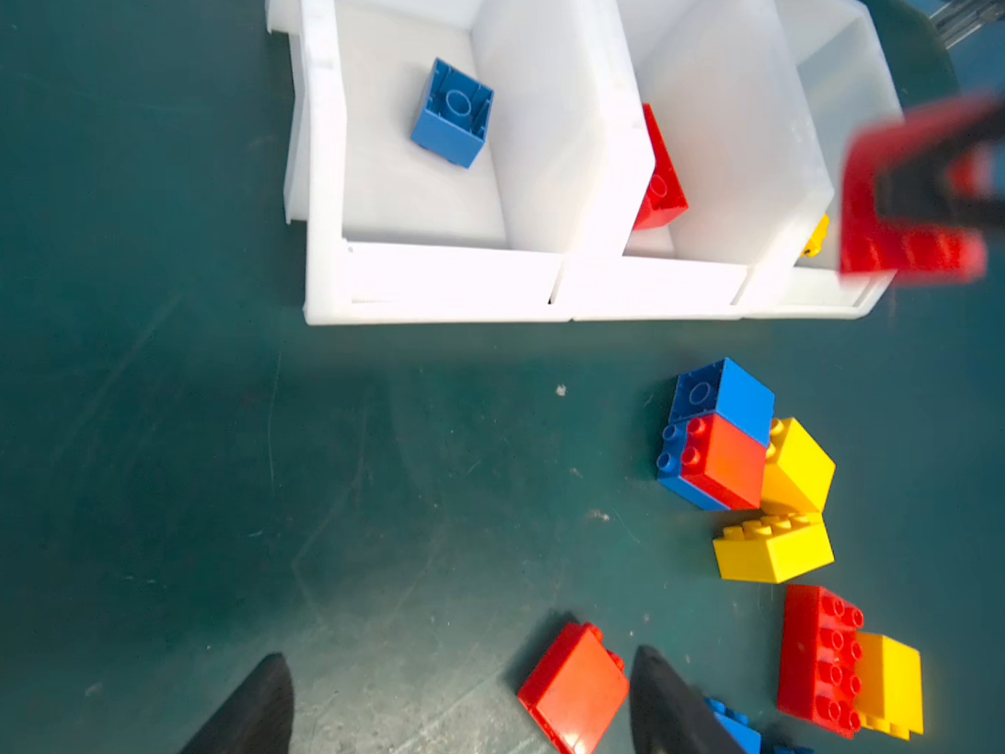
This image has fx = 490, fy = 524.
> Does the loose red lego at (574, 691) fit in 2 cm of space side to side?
no
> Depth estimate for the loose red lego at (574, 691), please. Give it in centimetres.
20.0
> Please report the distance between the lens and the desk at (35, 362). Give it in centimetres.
16.3
